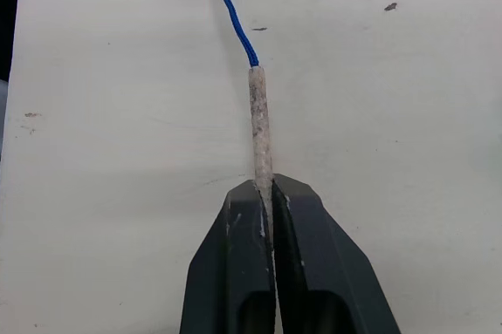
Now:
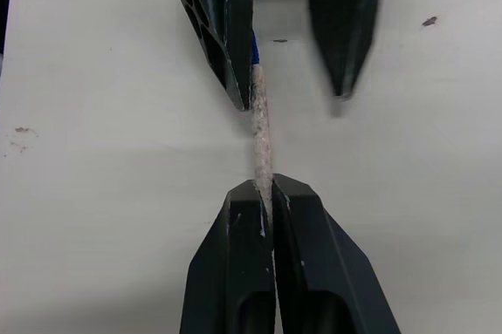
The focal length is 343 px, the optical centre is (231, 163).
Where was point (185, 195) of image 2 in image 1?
[180, 161]
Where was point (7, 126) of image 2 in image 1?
[17, 113]
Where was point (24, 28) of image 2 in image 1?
[30, 32]
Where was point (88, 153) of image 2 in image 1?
[91, 131]
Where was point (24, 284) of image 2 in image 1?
[35, 246]
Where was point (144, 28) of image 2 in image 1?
[137, 26]
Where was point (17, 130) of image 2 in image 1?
[26, 115]
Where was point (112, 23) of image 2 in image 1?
[109, 23]
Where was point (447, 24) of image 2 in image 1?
[407, 8]
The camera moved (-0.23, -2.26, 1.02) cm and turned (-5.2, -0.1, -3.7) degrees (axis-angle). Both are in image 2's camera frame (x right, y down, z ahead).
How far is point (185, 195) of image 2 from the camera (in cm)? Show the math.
In image 1: (180, 161)
Lens distortion: small
Without the rotation = (180, 161) rotated by (5.2, 0.1, 3.7) degrees = (182, 126)
Disparity in y = 126 - 195 = -69 px
Pixels from centre = 126 - 163 = -37 px
Depth = (focal length * move down - pixels from centre * move ahead) / disparity = (343 * (-2.26) - (-37) * 1.02) / (-69) = (-775.18 - (-37.74)) / (-69) = -737.44 / (-69) = 10.7 cm
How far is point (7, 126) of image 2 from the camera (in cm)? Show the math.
In image 1: (17, 113)
Lens distortion: small
Without the rotation = (17, 113) rotated by (5.2, 0.1, 3.7) degrees = (18, 67)
Disparity in y = 67 - 126 = -59 px
Pixels from centre = 67 - 163 = -96 px
Depth = (focal length * move down - pixels from centre * move ahead) / disparity = (343 * (-2.26) - (-96) * 1.02) / (-59) = (-775.18 - (-97.92)) / (-59) = -677.26 / (-59) = 11.5 cm
